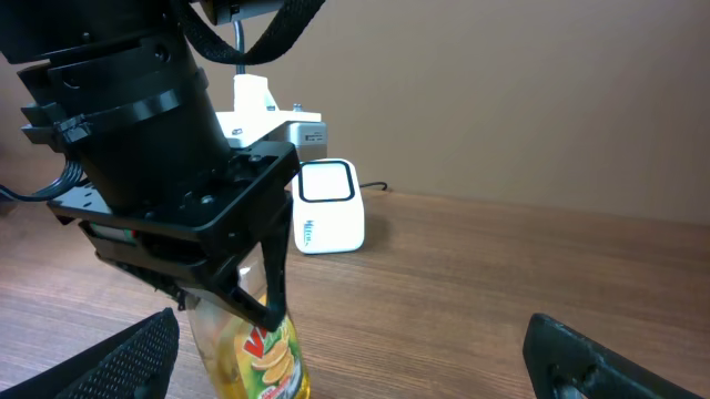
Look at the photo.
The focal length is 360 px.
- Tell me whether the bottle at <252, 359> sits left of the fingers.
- yep
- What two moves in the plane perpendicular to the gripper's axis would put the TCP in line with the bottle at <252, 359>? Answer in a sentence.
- To center the bottle at <252, 359> on the tool axis, the gripper moves 58 millimetres left and 102 millimetres down.
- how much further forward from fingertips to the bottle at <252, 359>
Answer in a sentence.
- The approach depth from the fingertips to the bottle at <252, 359> is about 79 millimetres.
